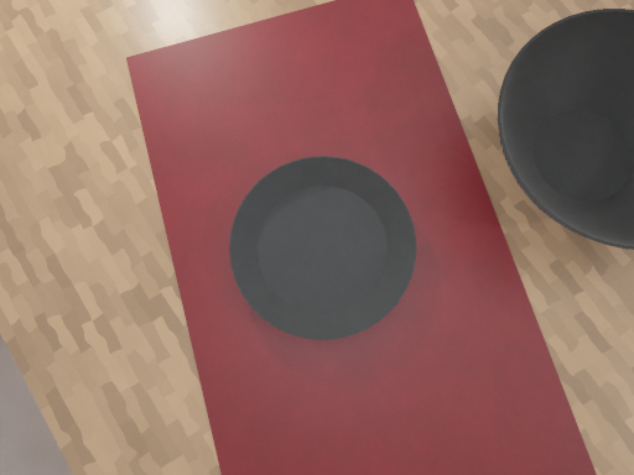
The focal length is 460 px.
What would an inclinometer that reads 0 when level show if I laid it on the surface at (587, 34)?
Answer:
57°
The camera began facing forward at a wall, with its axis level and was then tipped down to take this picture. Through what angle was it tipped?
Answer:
78°
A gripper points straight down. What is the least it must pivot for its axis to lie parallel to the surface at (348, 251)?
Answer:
90°
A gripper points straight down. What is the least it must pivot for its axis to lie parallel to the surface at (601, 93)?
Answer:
46°
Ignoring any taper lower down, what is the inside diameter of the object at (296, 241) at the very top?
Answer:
183 millimeters
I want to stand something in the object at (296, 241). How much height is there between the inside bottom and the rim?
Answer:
19 millimeters
